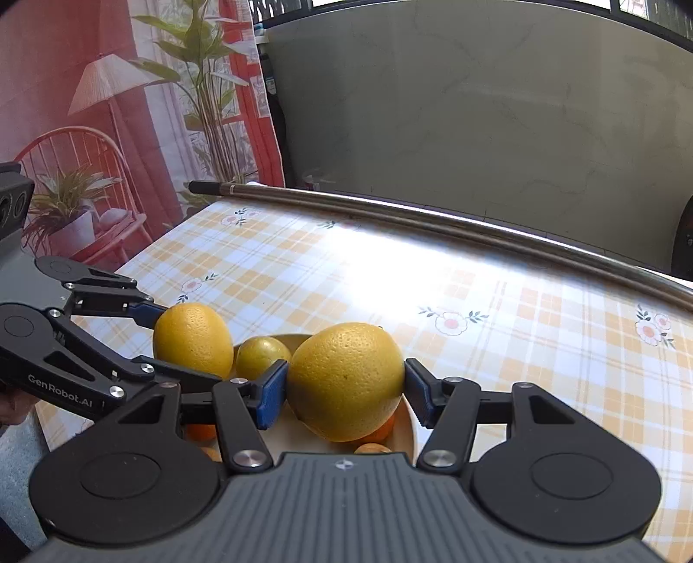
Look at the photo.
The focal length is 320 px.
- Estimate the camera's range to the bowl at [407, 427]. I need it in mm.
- 197 mm
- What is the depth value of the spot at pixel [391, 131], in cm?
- 135.9 cm
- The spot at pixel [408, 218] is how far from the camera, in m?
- 0.429 m
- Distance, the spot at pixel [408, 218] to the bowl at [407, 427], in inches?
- 11.8 in
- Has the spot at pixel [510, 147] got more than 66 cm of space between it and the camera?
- yes
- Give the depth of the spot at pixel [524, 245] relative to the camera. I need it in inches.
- 13.9 in
